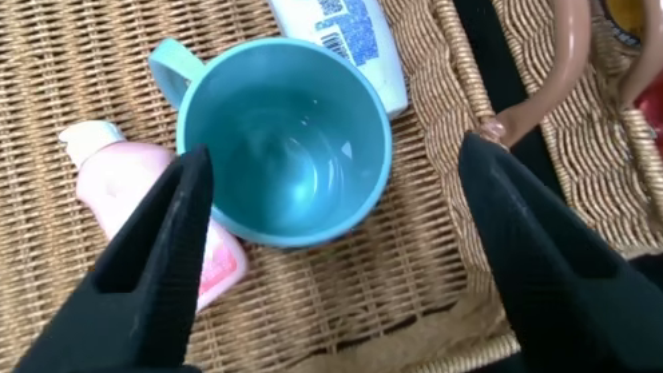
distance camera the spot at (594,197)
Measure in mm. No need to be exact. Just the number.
272
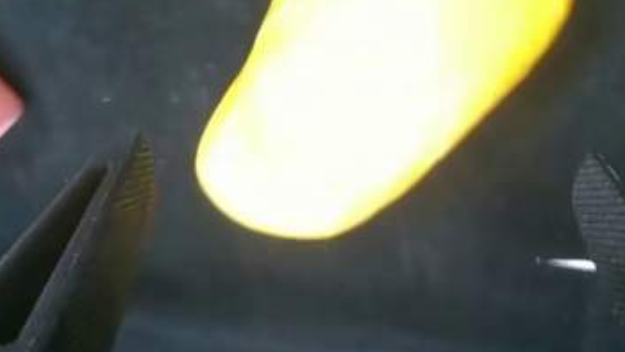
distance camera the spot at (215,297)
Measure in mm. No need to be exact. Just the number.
275
